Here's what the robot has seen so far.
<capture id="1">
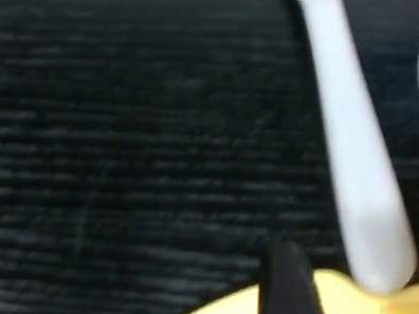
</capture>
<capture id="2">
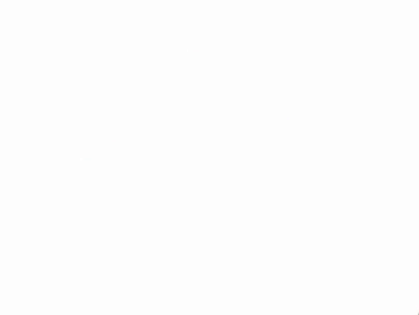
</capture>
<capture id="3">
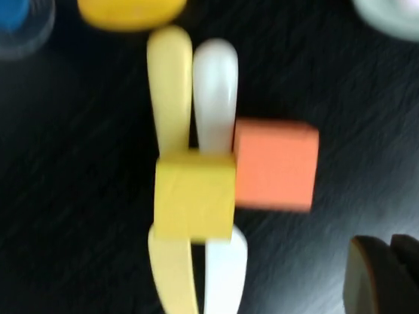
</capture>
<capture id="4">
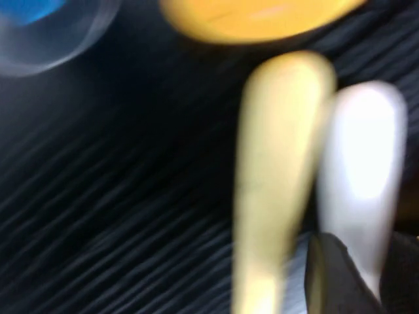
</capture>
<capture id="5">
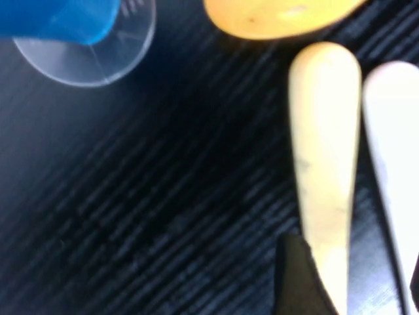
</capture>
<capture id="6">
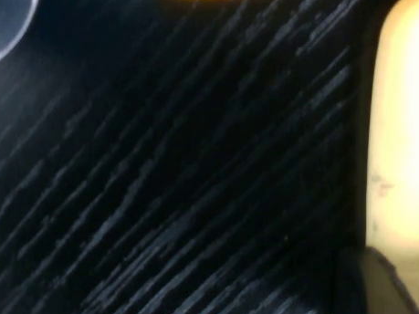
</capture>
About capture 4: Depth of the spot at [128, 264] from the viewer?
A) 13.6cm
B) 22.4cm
A) 13.6cm
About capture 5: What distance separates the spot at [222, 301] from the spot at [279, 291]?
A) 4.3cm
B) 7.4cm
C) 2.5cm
B) 7.4cm
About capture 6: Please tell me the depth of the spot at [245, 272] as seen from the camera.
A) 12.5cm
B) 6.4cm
A) 12.5cm
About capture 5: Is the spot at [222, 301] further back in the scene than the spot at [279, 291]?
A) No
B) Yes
B) Yes
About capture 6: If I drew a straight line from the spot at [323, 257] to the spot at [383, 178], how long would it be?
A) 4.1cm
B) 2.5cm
B) 2.5cm
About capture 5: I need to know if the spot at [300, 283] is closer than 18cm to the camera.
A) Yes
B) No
A) Yes
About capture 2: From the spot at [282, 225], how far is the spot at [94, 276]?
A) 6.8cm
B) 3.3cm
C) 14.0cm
C) 14.0cm
